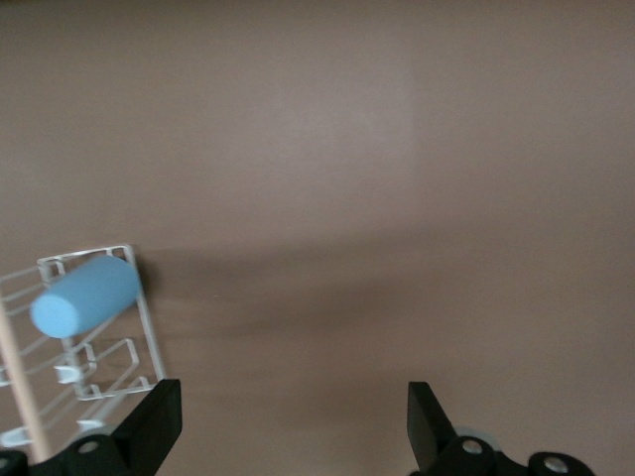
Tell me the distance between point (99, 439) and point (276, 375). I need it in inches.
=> 20.4 in
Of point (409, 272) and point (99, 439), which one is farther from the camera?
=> point (409, 272)
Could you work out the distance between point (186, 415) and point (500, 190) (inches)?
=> 23.4 in
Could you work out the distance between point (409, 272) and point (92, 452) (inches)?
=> 19.9 in
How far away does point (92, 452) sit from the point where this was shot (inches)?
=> 4.0 in
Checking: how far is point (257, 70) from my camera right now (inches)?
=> 20.4 in
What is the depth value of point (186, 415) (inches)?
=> 24.3 in
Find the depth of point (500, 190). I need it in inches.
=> 21.5 in
